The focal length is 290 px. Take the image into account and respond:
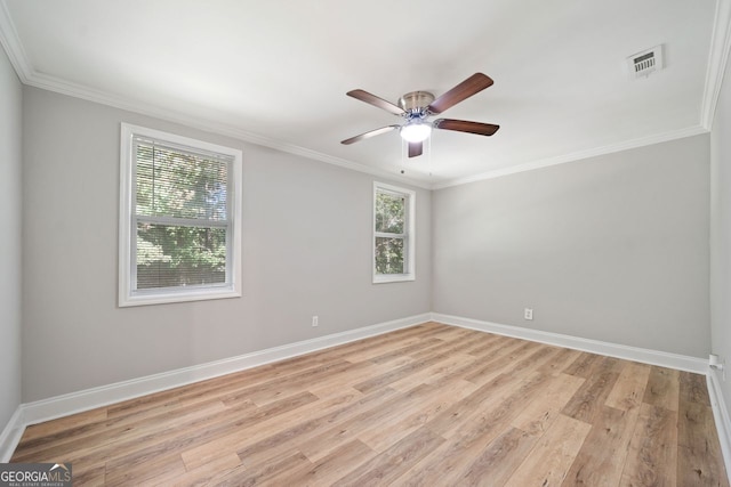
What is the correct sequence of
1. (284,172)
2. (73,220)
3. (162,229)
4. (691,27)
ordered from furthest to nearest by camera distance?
(284,172) → (162,229) → (73,220) → (691,27)

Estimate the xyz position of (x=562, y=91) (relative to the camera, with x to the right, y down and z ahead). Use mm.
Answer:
(1521, -1173, 2275)

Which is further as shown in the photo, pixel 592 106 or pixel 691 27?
pixel 592 106

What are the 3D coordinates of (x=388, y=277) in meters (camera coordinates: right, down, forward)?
(0.37, 0.54, 4.68)

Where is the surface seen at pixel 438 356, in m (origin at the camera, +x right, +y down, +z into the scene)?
(0.84, 1.30, 3.40)

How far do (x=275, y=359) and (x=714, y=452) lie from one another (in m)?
3.41

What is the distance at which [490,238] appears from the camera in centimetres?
450

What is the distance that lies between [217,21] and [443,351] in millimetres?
3641

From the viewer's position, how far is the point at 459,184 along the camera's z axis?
16.1 ft

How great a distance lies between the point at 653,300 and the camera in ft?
10.3

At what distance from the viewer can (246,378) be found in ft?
9.25

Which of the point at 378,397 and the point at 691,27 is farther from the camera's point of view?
the point at 378,397

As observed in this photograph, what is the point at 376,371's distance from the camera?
2979 mm

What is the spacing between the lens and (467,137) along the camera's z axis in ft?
10.4

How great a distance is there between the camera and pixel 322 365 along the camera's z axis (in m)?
3.12

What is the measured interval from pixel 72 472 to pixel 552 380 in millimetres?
3516

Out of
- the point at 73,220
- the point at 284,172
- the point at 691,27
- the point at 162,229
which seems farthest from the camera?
the point at 284,172

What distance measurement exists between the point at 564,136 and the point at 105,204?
14.3ft

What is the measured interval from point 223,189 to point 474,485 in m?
3.08

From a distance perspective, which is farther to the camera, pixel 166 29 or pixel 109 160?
pixel 109 160

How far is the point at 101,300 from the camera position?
91.0 inches

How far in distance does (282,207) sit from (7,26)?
217 centimetres

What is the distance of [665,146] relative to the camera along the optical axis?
10.2ft
